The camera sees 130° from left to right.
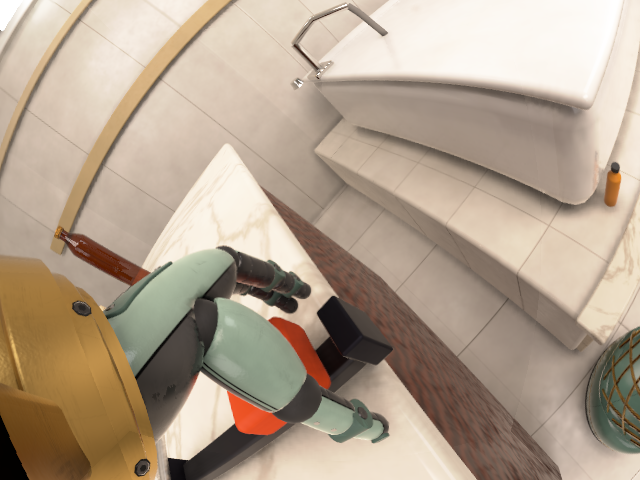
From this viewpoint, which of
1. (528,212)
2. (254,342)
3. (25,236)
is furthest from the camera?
(25,236)

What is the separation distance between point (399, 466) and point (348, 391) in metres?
0.06

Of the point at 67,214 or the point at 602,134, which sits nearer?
the point at 602,134

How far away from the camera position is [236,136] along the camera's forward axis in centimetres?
156.1

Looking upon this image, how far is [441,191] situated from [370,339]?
927 mm

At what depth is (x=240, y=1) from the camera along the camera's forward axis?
1154 mm

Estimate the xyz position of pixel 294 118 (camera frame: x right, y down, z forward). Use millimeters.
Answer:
(-159, -760, 1648)

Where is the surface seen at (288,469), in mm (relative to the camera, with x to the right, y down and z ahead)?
(-23, 165, 155)

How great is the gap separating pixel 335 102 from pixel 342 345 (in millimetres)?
1432

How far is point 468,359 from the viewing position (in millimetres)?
920

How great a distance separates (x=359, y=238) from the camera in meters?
1.66

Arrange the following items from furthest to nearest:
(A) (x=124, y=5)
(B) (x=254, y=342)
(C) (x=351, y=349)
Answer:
(A) (x=124, y=5) > (C) (x=351, y=349) > (B) (x=254, y=342)

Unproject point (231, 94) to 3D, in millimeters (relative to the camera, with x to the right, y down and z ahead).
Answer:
(-511, -840, 1426)

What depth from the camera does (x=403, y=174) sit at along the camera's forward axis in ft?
3.65

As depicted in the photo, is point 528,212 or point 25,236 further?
point 25,236

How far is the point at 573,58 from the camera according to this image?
0.996 feet

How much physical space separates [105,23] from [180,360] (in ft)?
6.12

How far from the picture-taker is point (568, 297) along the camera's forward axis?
1.626 feet

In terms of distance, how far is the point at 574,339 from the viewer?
0.55m

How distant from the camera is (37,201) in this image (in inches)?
44.68

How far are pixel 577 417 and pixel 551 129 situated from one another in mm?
906

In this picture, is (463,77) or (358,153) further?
(358,153)

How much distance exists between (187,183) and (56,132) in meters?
0.94
